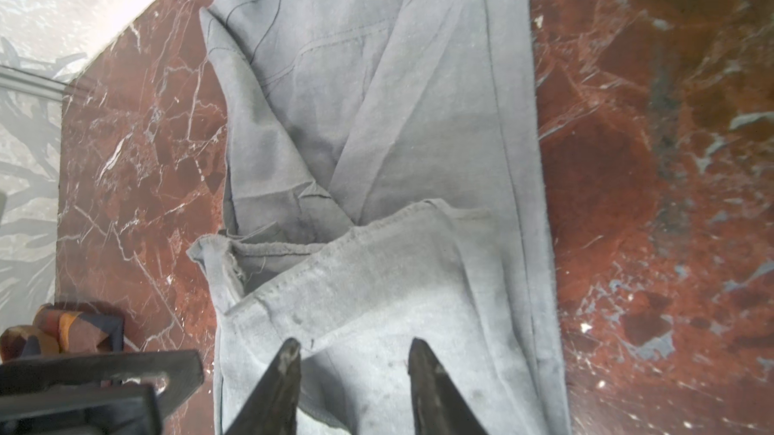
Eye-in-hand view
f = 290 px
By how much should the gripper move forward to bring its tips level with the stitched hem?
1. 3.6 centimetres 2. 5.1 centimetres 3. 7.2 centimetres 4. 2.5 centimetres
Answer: 2
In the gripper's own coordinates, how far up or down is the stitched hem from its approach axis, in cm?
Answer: up 0.7 centimetres
